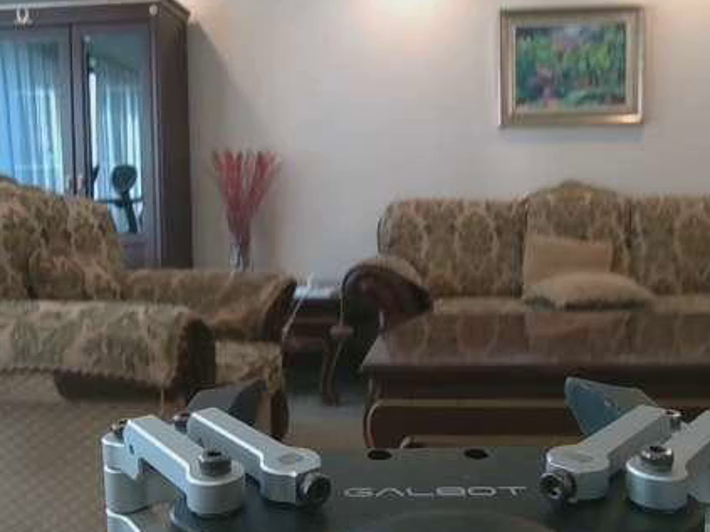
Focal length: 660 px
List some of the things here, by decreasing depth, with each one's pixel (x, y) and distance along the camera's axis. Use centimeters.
- red dried flower: [244, 178]; 375.2 cm
- glass vase: [239, 254]; 370.4 cm
- framed painting: [584, 64]; 365.1 cm
- curtain: [116, 111]; 353.9 cm
- beige cushion: [457, 247]; 343.1 cm
- beige cushion: [544, 255]; 331.4 cm
- wooden side table: [313, 323]; 300.7 cm
- beige cushion: [566, 289]; 282.9 cm
- beige cushion: [52, 276]; 192.2 cm

